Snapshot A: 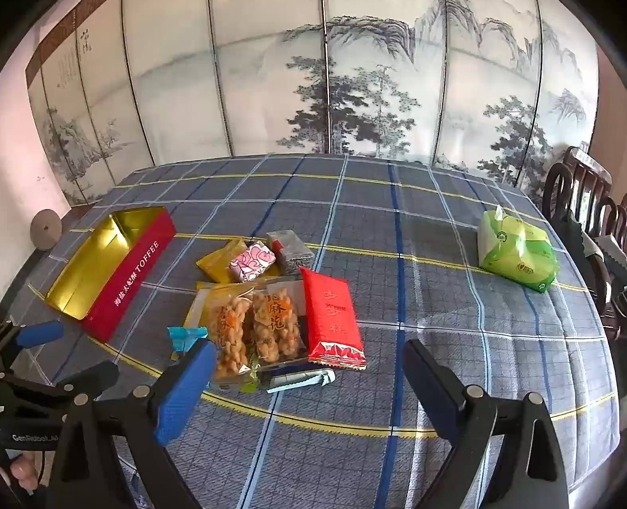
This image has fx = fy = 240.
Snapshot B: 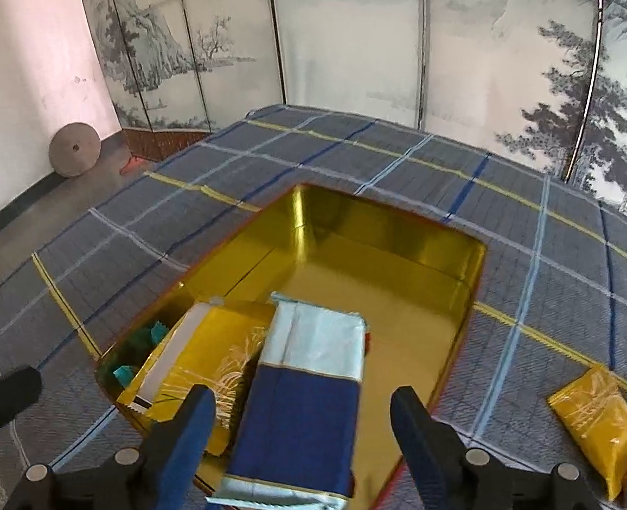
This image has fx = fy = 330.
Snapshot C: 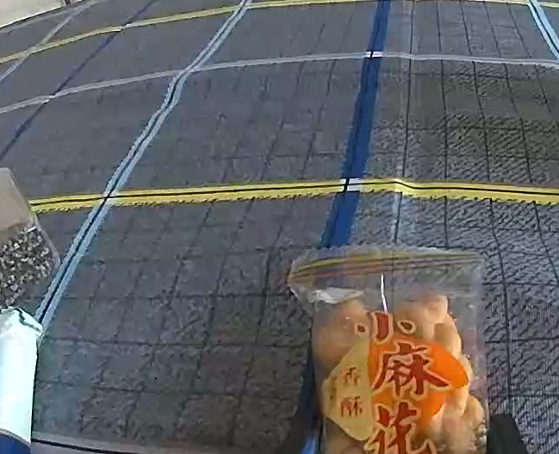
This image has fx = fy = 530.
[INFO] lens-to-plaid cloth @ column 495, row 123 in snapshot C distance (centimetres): 20.8
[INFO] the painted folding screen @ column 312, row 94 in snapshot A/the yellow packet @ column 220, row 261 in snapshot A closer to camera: yellow packet
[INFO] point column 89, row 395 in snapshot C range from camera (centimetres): 14.8
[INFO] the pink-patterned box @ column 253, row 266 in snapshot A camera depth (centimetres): 25.7
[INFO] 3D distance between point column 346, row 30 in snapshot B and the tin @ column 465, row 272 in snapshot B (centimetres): 95.7
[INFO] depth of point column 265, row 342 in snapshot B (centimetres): 17.1
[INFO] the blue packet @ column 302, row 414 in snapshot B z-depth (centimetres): 13.8
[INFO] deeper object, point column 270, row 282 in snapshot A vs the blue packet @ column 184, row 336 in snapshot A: point column 270, row 282 in snapshot A
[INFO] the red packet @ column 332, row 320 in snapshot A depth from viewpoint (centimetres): 21.2
